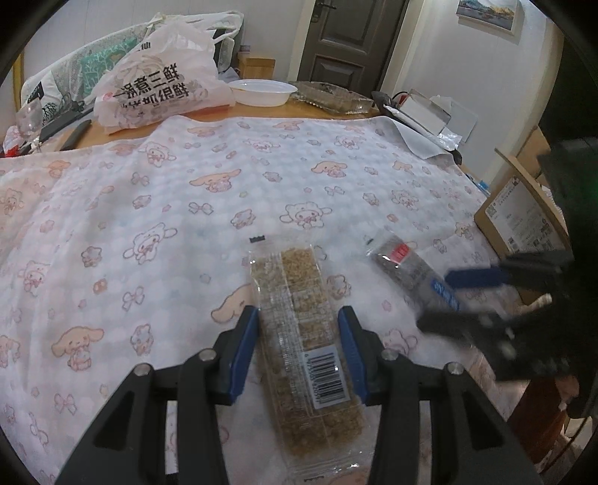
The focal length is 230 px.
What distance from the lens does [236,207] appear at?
18.3cm

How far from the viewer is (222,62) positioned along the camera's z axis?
0.95m

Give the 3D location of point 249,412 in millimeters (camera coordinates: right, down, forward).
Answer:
(-25, 82, 94)

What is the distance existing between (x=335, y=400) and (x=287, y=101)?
505mm

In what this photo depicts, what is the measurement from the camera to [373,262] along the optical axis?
0.17 m

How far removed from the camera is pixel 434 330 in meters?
0.12

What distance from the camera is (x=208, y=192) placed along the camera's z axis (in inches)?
7.48

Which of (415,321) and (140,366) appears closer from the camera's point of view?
(140,366)

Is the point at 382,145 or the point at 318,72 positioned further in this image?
the point at 318,72

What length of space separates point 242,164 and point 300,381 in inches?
8.19

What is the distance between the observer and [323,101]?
1.282 ft

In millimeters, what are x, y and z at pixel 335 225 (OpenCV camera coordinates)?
(31, -23, 191)

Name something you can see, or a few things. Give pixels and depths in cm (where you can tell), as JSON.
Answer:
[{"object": "cardboard box", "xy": [523, 216]}, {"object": "sesame pack", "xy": [407, 267], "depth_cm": 16.5}, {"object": "printed plastic bag", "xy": [157, 90], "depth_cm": 21.4}, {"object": "patterned tablecloth", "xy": [168, 209], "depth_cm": 16.9}, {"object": "white bowl", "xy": [264, 91], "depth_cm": 33.5}, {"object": "clear tray", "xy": [331, 97]}]

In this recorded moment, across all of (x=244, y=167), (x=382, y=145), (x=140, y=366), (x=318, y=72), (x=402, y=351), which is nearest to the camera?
(x=140, y=366)

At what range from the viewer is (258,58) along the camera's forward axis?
65.7 centimetres

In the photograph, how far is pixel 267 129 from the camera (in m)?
0.29

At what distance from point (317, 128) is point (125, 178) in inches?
11.03

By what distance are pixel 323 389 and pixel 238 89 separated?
1.487ft
